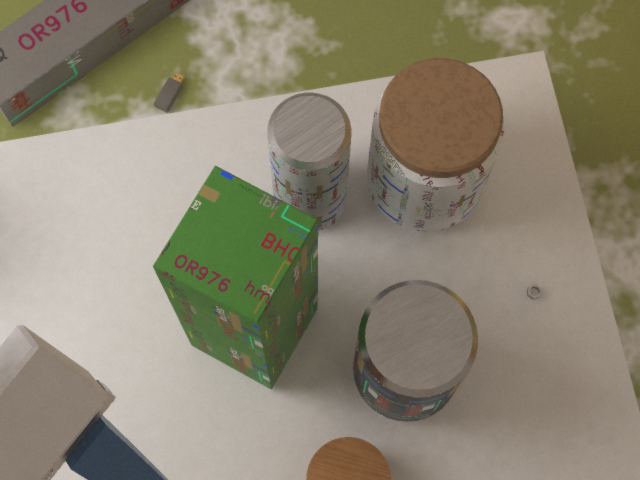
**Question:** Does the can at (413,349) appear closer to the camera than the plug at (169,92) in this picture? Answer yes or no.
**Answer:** Yes

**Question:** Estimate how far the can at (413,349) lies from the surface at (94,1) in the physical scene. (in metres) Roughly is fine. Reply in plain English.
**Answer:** Going straight from the surface at (94,1) to the can at (413,349) covers 0.36 m.

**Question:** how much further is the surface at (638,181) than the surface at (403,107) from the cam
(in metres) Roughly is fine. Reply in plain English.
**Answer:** How much farther the surface at (638,181) is than the surface at (403,107) from the camera: 0.12 m.

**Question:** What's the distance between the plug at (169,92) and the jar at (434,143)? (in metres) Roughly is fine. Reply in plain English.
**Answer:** The straight-line distance between the plug at (169,92) and the jar at (434,143) is 0.24 m.

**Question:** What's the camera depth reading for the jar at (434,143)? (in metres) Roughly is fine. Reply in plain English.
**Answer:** Measured from the camera, the jar at (434,143) is 0.74 m away.

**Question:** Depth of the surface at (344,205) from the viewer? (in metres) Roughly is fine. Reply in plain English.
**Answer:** Looking through the camera, the surface at (344,205) is about 0.84 m away.

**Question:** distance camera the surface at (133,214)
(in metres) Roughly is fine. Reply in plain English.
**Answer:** The depth of the surface at (133,214) is 0.85 m.

